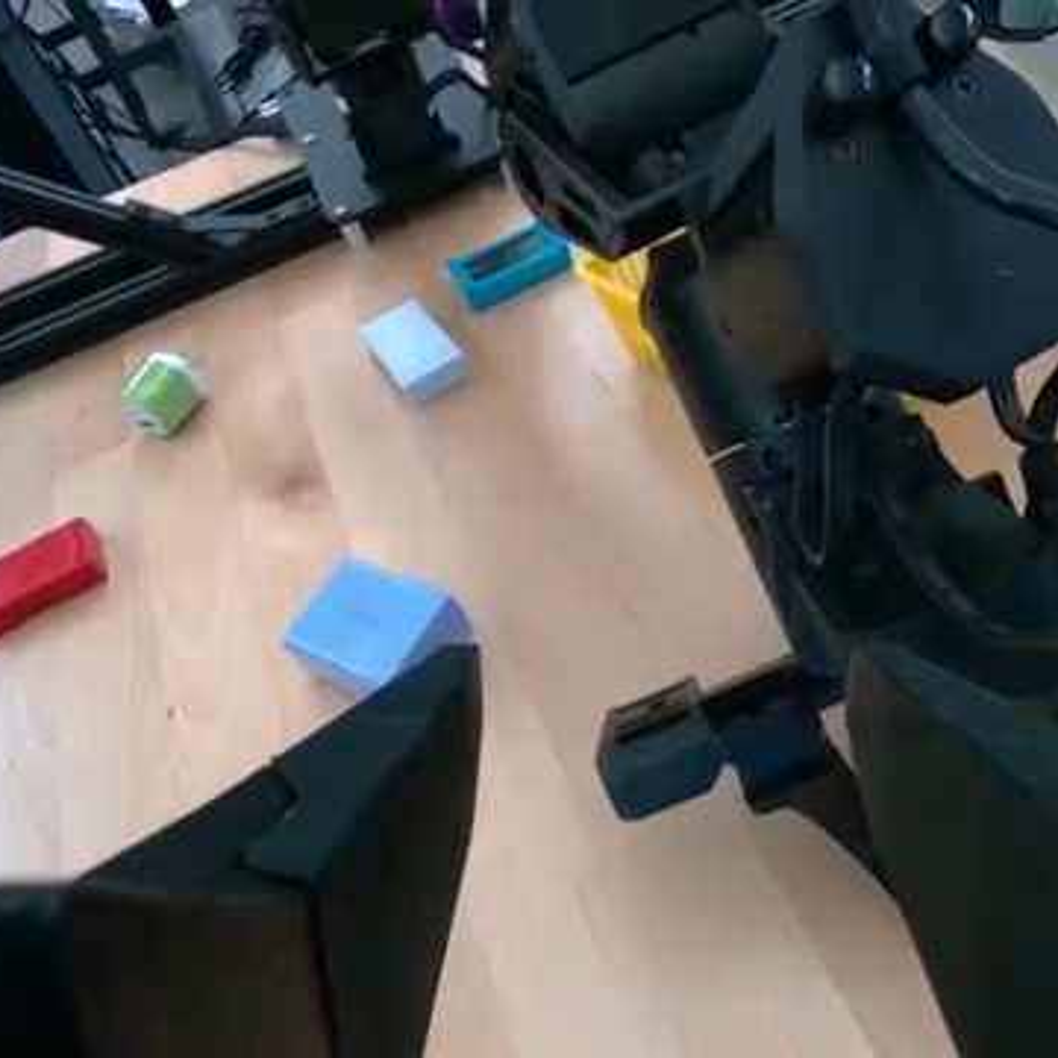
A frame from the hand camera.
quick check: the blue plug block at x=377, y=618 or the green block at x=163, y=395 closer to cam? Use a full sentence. When the blue plug block at x=377, y=618 and the green block at x=163, y=395 are compared by distance to the camera, the closer is the blue plug block.
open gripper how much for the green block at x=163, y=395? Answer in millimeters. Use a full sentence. Side to side, the width of the green block at x=163, y=395 is about 43 mm.
